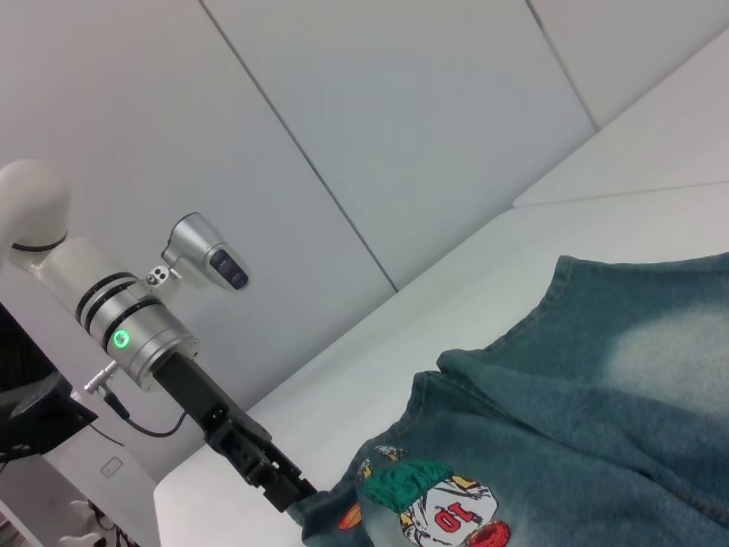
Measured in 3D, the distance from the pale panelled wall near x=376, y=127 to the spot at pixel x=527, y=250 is 282 millimetres.
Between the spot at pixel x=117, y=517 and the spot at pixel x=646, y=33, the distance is 1441 millimetres.
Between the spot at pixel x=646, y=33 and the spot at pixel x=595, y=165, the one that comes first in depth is the spot at pixel x=595, y=165.
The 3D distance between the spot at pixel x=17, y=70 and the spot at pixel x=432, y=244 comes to 547 millimetres.
